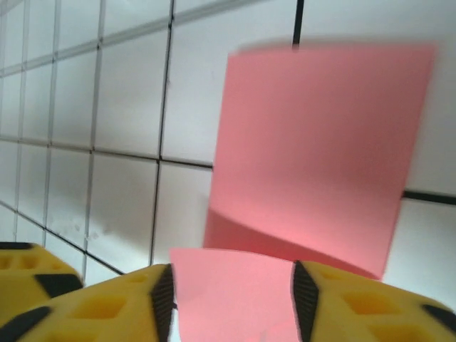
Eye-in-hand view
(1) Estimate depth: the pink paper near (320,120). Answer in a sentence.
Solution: The camera sees the pink paper near (320,120) at a depth of 13.8 cm.
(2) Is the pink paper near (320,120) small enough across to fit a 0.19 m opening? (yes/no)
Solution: yes
